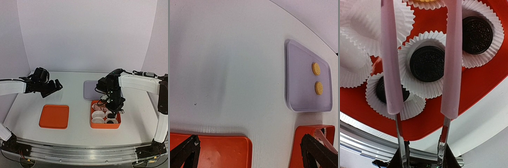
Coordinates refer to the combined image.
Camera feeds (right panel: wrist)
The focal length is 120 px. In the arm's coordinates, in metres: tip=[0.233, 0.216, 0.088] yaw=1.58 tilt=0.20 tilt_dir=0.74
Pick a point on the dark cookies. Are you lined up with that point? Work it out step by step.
Dark cookies: pixel (427, 63)
Where the gripper would land: (413, 87)
Offset right in the image ~ 0.016 m
Offset up in the image ~ 0.038 m
Image right, in the arm's axes = (cos(yaw), sin(yaw)) = (cos(1.58), sin(1.58)) = (-0.009, 1.000)
Image up, in the arm's axes = (-sin(yaw), cos(yaw)) = (-1.000, -0.009)
Move = offset right * image right + offset up * image up = 0.016 * (-0.009, 1.000) + 0.038 * (-1.000, -0.009) = (-0.038, 0.016) m
Goal = tip + move = (0.233, 0.216) + (-0.038, 0.016) = (0.195, 0.232) m
Length of the move = sqrt((-0.038)**2 + 0.016**2) = 0.041 m
Lined up (within 0.02 m)? 0.041 >= 0.02, so no
